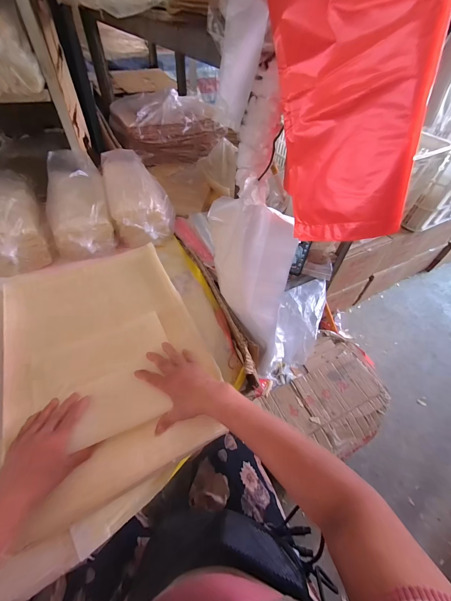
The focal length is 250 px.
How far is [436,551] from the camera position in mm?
718

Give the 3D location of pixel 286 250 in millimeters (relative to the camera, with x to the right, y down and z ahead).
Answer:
(94, -78, 390)

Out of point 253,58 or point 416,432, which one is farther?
point 416,432

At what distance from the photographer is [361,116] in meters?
0.205

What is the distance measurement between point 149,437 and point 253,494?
0.231 m

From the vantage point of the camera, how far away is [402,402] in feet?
3.216

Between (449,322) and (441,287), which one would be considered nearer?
(449,322)

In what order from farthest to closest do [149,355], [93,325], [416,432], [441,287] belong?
[441,287] → [416,432] → [93,325] → [149,355]

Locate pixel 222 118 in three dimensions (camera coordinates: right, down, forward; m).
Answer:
(-0.003, -0.211, 0.292)

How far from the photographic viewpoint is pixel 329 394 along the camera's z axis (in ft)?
2.844

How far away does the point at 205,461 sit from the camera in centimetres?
50.5

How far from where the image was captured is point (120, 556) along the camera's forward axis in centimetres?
41.7

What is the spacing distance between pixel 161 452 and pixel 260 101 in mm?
493

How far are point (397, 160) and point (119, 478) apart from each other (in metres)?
0.500

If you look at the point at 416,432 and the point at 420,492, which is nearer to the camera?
the point at 420,492

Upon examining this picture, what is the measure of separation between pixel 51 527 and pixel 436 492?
1.089 m

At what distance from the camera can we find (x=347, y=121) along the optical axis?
212 millimetres

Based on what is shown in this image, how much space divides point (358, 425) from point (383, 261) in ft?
2.299

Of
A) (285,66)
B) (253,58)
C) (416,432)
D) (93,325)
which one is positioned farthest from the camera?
(416,432)

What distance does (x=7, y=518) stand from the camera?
0.904ft

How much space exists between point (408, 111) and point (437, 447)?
1.174 meters

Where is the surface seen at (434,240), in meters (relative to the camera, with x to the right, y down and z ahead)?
(1.043, -0.300, 1.251)

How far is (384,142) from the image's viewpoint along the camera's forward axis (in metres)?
0.202
